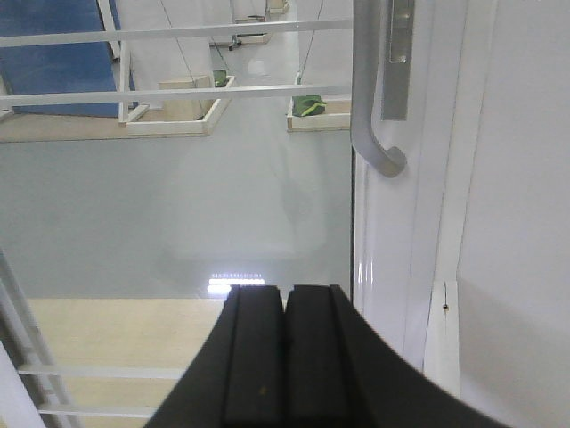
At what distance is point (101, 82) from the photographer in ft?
1.677

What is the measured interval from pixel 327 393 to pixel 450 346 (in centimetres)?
56.9

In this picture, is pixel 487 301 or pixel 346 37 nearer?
pixel 346 37

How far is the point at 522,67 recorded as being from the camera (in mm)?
456

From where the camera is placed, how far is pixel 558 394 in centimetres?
68.7

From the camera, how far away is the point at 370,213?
54.9 centimetres

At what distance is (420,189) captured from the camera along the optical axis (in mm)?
529

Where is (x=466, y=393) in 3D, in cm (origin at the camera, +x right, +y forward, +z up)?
(28.3, 69.7, -30.8)

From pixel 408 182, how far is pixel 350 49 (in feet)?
0.550

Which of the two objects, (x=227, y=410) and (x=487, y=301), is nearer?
(x=227, y=410)

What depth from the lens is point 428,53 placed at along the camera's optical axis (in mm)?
453

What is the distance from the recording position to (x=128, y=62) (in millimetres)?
496

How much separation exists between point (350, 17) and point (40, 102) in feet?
1.224

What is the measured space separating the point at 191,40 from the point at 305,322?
44.1 centimetres

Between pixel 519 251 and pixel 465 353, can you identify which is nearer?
pixel 519 251

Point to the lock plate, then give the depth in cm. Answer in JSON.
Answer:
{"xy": [398, 53], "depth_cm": 45.5}

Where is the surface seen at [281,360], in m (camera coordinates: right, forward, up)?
(-0.001, 0.086, -0.032)

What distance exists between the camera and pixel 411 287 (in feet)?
1.975
